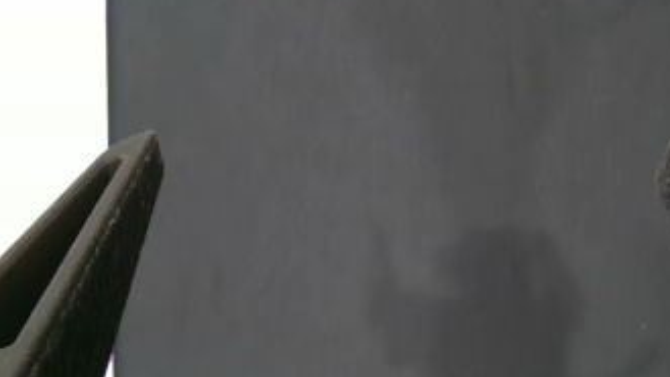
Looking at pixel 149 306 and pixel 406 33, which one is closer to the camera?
pixel 406 33

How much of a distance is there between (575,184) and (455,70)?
4.05 inches

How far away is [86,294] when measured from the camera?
0.090m

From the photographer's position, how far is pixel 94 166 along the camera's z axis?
4.40 inches

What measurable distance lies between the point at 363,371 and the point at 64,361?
36.5cm

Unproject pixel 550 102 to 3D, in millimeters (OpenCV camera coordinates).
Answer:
(134, -53, 404)

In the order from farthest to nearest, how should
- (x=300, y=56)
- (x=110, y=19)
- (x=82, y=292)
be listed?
(x=110, y=19) > (x=300, y=56) > (x=82, y=292)

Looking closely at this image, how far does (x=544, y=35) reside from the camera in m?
0.404

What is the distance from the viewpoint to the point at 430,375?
421 millimetres

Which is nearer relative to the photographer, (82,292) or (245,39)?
(82,292)

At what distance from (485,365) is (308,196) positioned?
0.512 feet

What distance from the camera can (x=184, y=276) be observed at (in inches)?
18.04

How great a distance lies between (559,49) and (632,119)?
0.061 metres

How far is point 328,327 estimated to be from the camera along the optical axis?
0.436 metres

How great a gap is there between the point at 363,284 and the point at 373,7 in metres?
0.180

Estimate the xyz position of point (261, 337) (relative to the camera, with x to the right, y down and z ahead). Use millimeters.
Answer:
(-49, 99, 446)

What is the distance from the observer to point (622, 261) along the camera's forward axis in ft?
1.297

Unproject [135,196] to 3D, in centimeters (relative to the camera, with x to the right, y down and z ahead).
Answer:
(-3.3, 0.1, 11.0)

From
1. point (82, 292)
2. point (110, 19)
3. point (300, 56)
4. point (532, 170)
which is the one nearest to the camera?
point (82, 292)

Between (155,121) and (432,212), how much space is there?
201 mm

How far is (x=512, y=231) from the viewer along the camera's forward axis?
1.345 ft

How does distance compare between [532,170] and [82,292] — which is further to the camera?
[532,170]

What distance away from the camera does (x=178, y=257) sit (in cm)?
45.9
